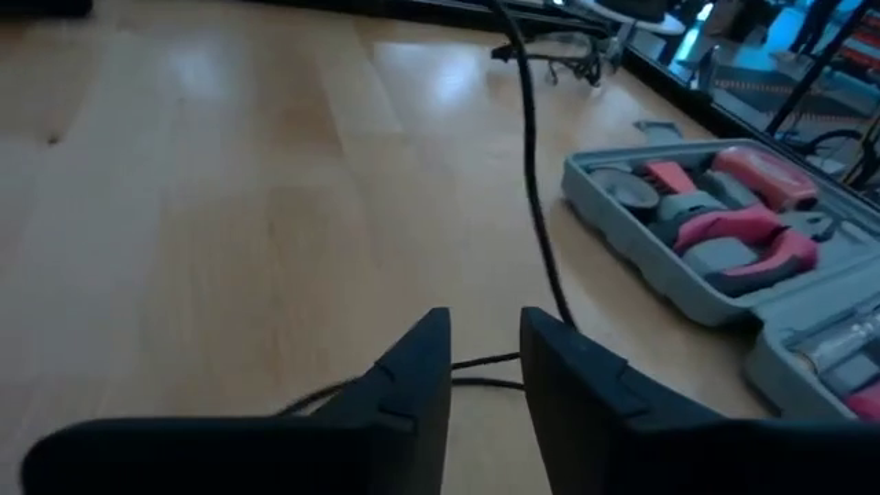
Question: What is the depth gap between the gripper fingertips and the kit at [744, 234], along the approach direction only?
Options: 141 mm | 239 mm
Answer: 141 mm

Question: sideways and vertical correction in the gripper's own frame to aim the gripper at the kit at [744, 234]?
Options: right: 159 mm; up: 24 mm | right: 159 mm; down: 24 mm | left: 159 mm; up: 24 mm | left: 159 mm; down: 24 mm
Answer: right: 159 mm; down: 24 mm

